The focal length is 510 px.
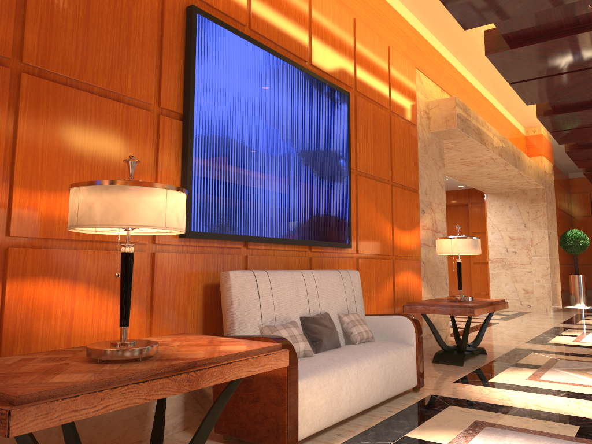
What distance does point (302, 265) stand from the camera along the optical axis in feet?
13.3

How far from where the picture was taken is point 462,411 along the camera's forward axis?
3.45 m

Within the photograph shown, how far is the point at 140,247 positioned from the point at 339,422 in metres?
1.63

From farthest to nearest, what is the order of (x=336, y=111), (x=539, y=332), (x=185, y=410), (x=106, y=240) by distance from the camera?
(x=539, y=332) → (x=336, y=111) → (x=185, y=410) → (x=106, y=240)

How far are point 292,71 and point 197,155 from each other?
131cm

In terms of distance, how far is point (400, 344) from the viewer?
3.87 m

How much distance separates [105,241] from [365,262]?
2.85 metres

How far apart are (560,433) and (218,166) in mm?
2592

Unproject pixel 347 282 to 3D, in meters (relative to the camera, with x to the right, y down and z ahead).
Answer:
(0.41, 0.64, 4.07)

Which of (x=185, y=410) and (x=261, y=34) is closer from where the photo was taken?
(x=185, y=410)

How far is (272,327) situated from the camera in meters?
3.10

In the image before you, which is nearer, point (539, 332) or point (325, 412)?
point (325, 412)

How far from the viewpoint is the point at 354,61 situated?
16.7 feet

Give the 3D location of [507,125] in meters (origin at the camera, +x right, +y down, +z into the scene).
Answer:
(4.33, -1.56, 10.46)

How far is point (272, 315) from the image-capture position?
321 cm

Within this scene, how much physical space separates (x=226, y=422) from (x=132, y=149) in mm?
1579

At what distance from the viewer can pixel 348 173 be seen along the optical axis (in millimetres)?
4676

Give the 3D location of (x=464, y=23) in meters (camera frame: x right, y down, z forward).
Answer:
(1.62, -1.70, 4.92)

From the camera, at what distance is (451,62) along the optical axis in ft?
25.5

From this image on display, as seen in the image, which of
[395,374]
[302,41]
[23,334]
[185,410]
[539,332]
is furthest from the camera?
[539,332]

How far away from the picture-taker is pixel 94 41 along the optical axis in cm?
266

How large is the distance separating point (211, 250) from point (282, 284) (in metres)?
0.52

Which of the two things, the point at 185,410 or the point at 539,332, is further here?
the point at 539,332
